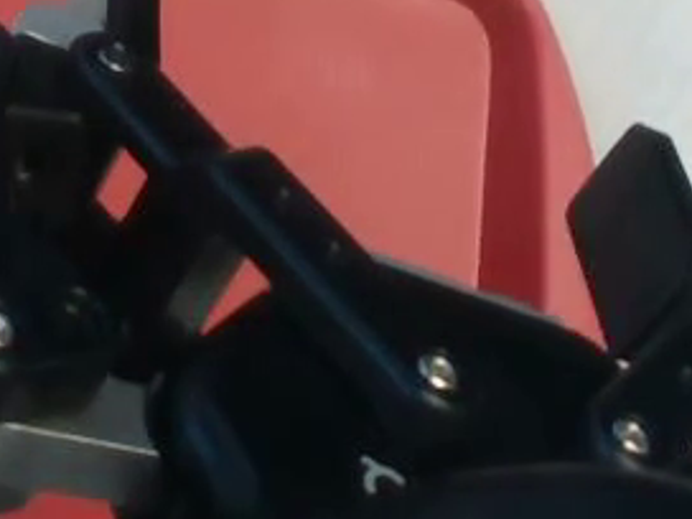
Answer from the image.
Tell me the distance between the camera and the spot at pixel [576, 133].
~52.9 cm
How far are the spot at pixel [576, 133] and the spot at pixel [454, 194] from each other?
~4.5 cm
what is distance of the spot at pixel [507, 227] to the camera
~52.8 cm
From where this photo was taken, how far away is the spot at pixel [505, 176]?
~53.1 cm
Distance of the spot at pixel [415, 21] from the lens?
~53.1 cm
